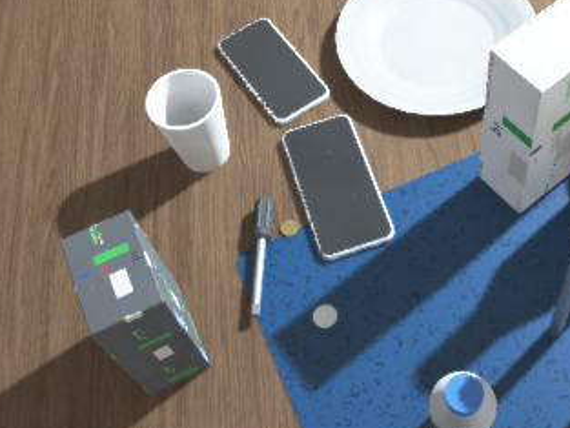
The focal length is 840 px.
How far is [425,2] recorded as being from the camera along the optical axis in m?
0.969

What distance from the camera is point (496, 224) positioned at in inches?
32.45

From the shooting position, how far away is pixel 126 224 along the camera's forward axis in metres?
0.701

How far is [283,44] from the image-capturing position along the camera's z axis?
0.964 meters

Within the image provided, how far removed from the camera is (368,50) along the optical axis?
942mm

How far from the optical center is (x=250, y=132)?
0.923m
